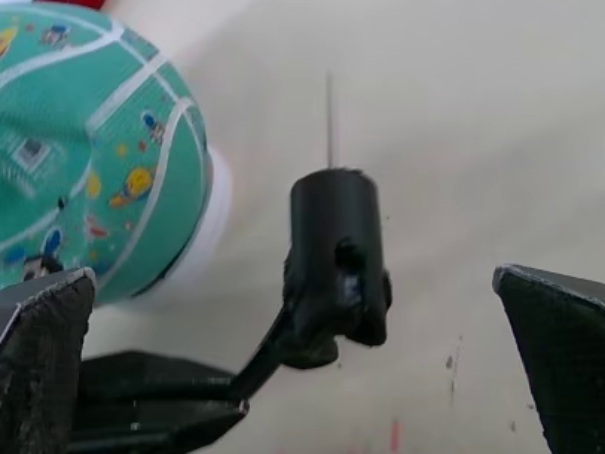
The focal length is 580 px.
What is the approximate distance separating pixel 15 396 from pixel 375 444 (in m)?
0.164

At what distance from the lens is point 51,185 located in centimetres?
27.2

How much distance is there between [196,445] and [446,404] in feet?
0.281

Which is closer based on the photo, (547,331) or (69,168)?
(547,331)

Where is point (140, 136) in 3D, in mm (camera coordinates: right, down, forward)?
(-71, -40, 251)

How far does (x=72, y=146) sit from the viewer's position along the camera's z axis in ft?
0.828

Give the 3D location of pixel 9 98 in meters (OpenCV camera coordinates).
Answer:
(-0.130, -0.057, 0.247)

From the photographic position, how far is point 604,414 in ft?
0.251

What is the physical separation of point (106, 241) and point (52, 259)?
42 mm

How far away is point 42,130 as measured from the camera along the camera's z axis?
0.825ft

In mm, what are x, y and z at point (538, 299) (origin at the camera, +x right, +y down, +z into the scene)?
(37, 11, 95)

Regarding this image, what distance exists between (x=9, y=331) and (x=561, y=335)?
0.075m

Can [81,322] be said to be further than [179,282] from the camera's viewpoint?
No

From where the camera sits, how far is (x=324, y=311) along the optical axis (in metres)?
0.106

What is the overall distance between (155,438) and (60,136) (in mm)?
151

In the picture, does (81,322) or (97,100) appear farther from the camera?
(97,100)

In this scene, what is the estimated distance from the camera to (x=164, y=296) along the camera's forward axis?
33.3 centimetres

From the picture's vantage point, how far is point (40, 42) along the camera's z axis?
0.247 m

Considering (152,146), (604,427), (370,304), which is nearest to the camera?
(604,427)

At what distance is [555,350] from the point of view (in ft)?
0.292

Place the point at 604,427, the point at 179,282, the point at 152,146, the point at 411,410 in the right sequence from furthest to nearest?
1. the point at 179,282
2. the point at 152,146
3. the point at 411,410
4. the point at 604,427

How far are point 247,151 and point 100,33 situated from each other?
10.8 cm

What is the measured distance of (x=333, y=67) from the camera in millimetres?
320
